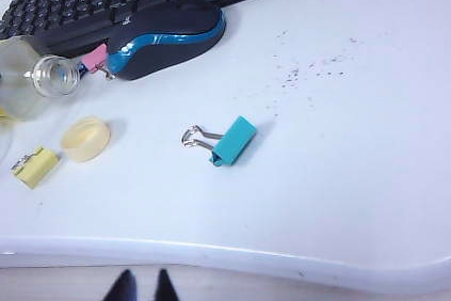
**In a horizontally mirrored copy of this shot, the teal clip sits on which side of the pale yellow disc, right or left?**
left

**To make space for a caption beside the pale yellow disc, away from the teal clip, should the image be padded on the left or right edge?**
left

